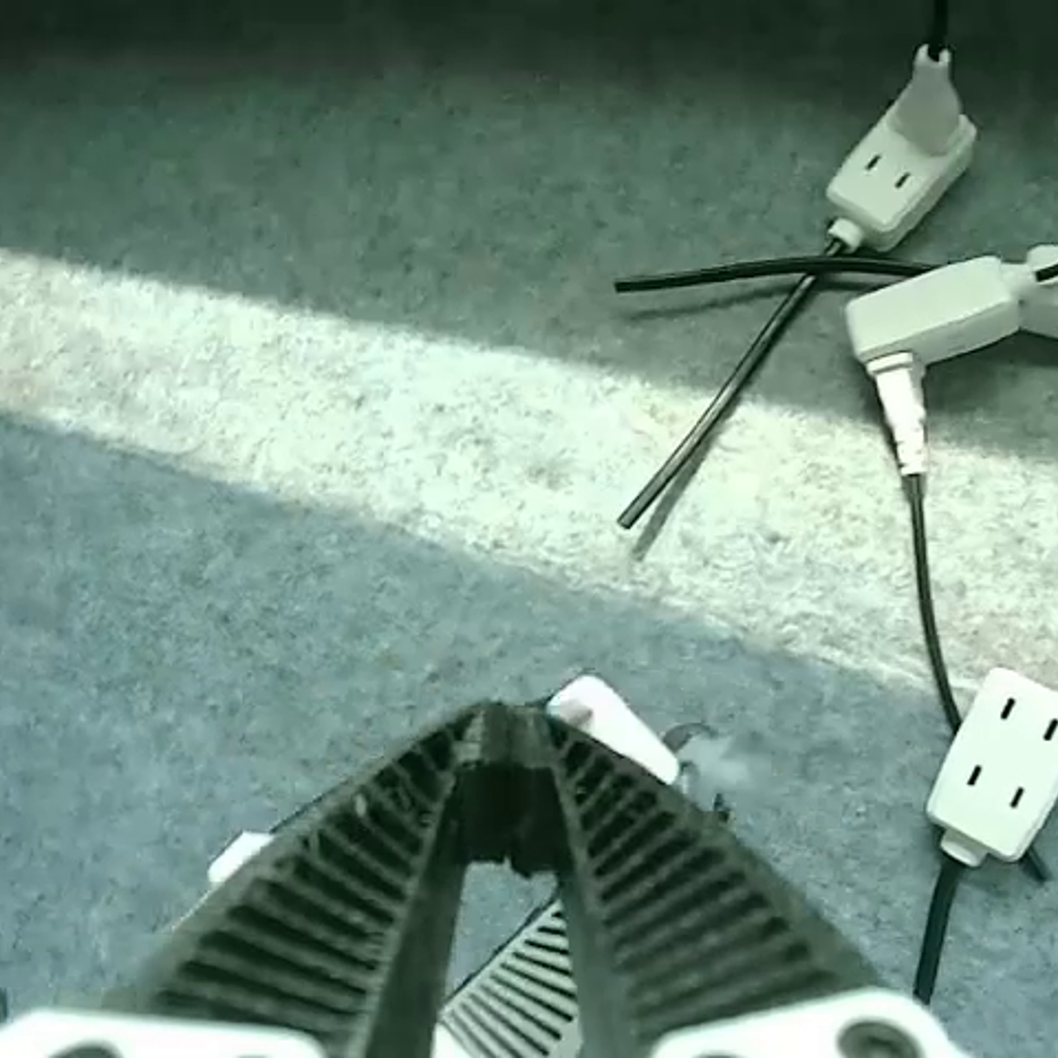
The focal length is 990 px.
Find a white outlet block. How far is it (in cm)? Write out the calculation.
Pixel: (1006, 765)
Edge pixels: (970, 842), (1047, 688)
Apparent size = √((1047 − 970)² + (842 − 688)²) = 172 px
True size ≈ 4.9 cm
Distance = focal length × true size ÷ apparent size = 990 × 4.9 ÷ 172 = 28.2 cm
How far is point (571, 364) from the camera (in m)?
0.348
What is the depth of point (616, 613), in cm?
32.6
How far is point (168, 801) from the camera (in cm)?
34.3
